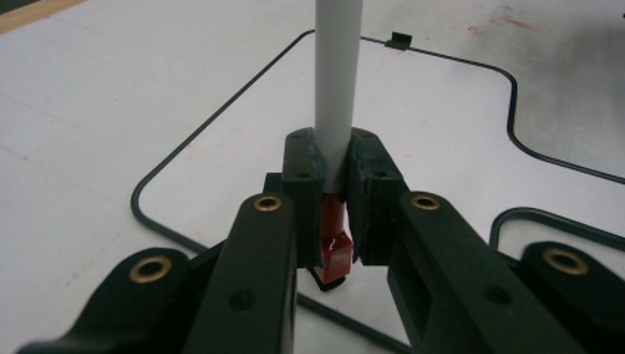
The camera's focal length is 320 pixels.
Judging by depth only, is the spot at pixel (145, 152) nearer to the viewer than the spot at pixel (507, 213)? nope
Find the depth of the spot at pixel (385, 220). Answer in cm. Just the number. 8.5
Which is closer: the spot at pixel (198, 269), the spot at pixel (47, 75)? spot at pixel (198, 269)
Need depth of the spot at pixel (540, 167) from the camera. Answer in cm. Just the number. 16.4
